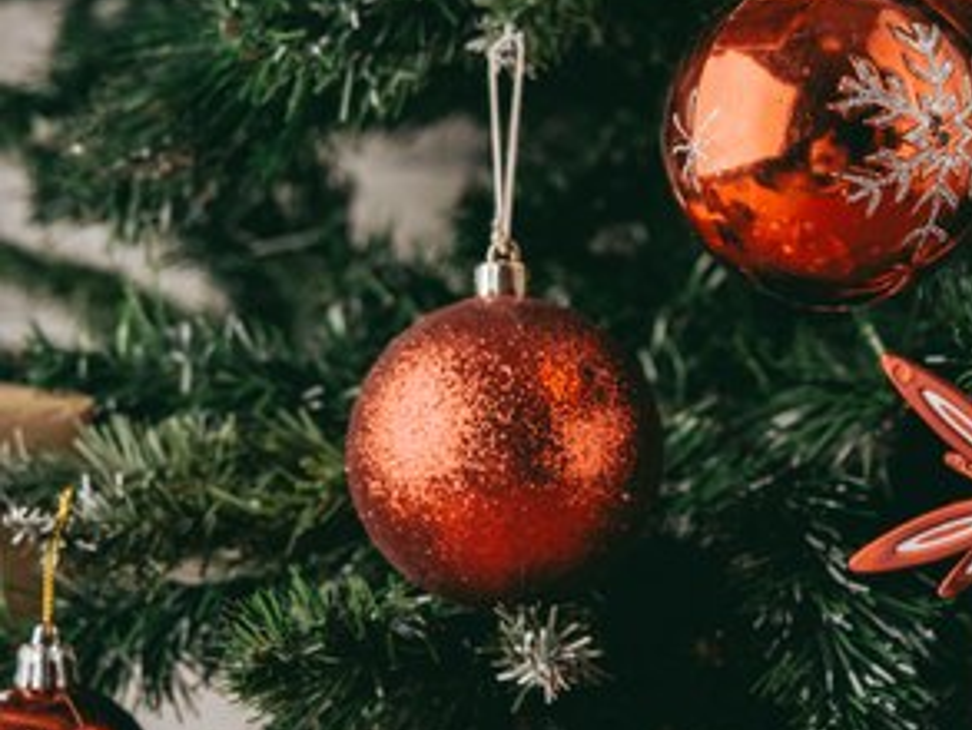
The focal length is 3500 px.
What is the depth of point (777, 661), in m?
0.913
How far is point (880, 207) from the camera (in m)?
0.829
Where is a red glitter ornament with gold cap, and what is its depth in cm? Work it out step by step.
Pixel: (505, 423)
Opposite edges: (492, 595), (519, 38)
Size in pixels = √((519 - 492)² + (595 - 38)²) = 558 px
Physical size ≈ 14.0 cm
Distance from the camera = focal length × physical size / size in pixels = 3500 × 14.0 / 558 = 87.8 cm
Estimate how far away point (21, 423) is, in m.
0.996
